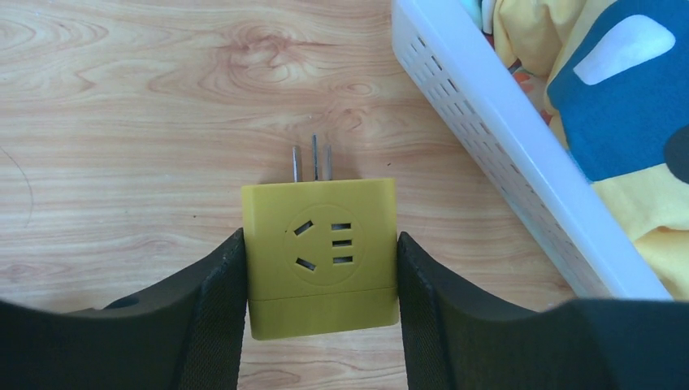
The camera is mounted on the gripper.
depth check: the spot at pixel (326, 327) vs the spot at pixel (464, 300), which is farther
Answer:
spot at pixel (326, 327)
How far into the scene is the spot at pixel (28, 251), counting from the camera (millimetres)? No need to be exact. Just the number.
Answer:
168
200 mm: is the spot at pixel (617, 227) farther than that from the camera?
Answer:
No.
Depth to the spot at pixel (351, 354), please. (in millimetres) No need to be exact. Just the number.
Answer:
195
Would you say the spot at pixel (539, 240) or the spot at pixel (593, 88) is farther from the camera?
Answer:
spot at pixel (539, 240)
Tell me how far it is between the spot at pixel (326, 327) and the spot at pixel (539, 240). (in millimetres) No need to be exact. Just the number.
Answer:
135
